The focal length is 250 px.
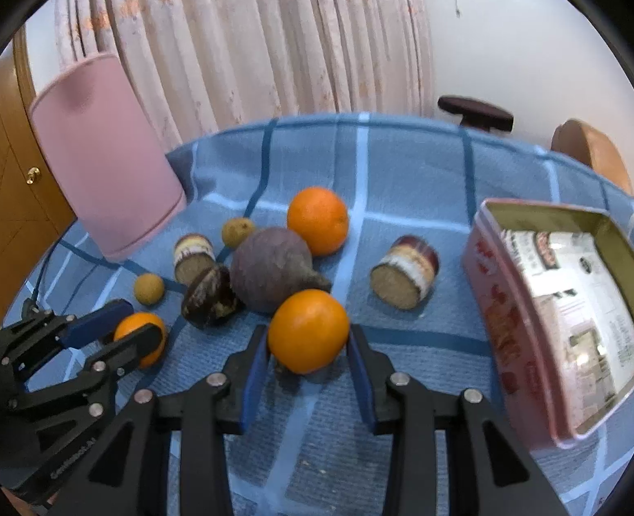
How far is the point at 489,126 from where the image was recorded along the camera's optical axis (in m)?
1.302

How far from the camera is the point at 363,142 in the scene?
221mm

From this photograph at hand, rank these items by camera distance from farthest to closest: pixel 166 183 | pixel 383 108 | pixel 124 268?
1. pixel 383 108
2. pixel 166 183
3. pixel 124 268

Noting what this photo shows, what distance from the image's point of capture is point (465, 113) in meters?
1.342

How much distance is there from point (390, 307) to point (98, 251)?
0.366 meters

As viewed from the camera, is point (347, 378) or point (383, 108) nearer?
point (347, 378)

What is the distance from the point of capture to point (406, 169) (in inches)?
8.30

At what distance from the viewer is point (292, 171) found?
0.246 meters

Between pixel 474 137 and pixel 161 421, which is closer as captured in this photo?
pixel 161 421

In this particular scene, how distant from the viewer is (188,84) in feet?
2.200

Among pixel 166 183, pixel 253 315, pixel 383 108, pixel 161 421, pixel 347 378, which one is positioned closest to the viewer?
pixel 161 421

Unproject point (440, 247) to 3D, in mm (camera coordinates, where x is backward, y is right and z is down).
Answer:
(-174, 94, -9)

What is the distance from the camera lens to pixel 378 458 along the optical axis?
85mm

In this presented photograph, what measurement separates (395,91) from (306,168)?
1.831 metres

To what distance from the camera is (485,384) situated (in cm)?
10.1

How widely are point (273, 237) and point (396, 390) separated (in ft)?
0.320

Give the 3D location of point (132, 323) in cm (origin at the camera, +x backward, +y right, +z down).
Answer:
(-12.3, -11.6, 4.0)

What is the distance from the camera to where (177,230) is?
0.732ft

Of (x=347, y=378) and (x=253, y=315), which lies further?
(x=253, y=315)

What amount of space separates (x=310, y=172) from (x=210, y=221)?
4.31 inches

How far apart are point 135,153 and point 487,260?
0.312 m

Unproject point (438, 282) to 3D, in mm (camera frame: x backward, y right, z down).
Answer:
(-152, 81, 15)

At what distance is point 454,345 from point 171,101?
3.441ft
